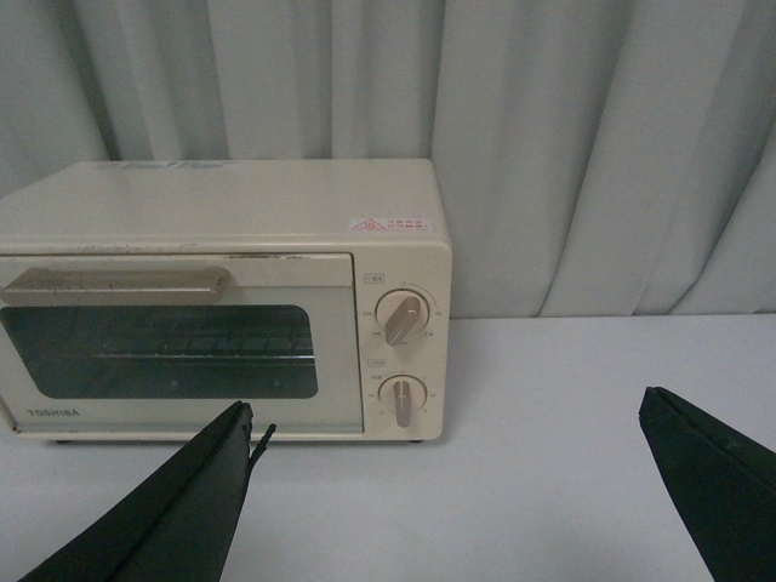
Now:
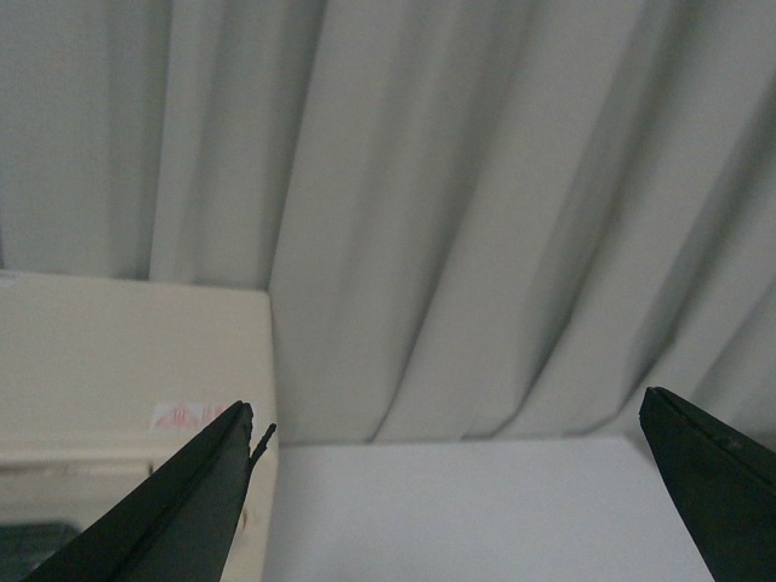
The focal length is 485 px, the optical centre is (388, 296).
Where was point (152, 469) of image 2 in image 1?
[353, 256]
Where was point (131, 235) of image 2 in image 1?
[315, 122]
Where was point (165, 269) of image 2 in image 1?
[343, 146]
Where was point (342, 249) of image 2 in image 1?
[496, 108]
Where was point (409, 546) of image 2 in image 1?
[580, 392]
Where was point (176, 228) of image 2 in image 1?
[349, 109]
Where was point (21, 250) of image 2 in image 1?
[238, 144]
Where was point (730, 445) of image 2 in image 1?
on the gripper
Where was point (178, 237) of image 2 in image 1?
[352, 117]
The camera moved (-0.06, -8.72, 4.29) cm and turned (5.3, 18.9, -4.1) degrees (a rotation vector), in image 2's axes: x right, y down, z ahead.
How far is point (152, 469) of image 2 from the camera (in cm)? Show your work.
Same point in image 1: (353, 256)
Lens distortion: small
Corrected for the turn = (353, 256) rotated by (-5.3, -18.9, 4.1) degrees = (184, 291)
Parallax in y = 291 - 469 = -178 px
Pixels from centre = 291 - 296 = -5 px
Depth = (focal length * move down - pixels from centre * move ahead) / parallax = (485 * (-8.72) - (-5) * 4.29) / (-178) = (-4229.2 - (-21.45)) / (-178) = -4207.75 / (-178) = 23.6 cm
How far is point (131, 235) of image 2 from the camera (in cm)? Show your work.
Same point in image 1: (315, 122)
Lens distortion: small
Corrected for the turn = (315, 122) rotated by (-5.3, -18.9, 4.1) degrees = (154, 145)
Parallax in y = 145 - 235 = -90 px
Pixels from centre = 145 - 296 = -151 px
Depth = (focal length * move down - pixels from centre * move ahead) / parallax = (485 * (-8.72) - (-151) * 4.29) / (-90) = (-4229.2 - (-647.79)) / (-90) = -3581.41 / (-90) = 39.8 cm
